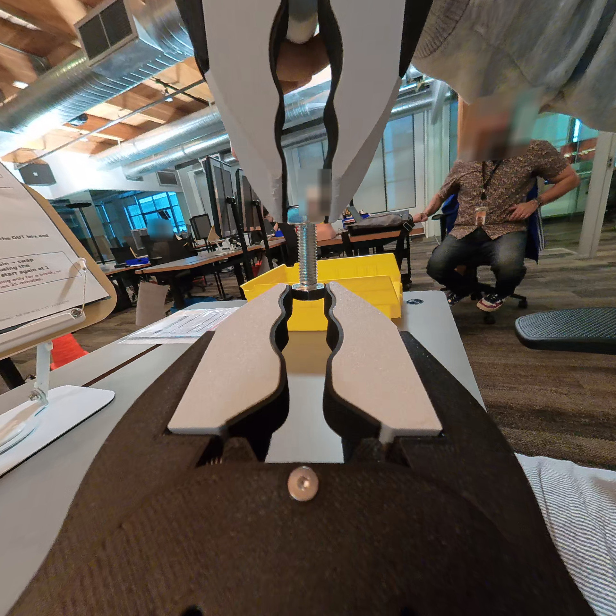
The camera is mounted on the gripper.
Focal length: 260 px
what is distance of point (282, 158) to the camera
(1) 19.1 centimeters (2) 10.0 centimeters
=> 2
Distance of point (107, 107) from camera < 730 centimeters?
(1) Yes (2) No
=> 1
Find out if point (86, 71) is farther than 530 centimeters from the camera
(1) No (2) Yes
=> 1
From point (116, 586), how far is point (253, 317)?
(1) 4.6 centimeters (2) 7.5 centimeters
=> 2
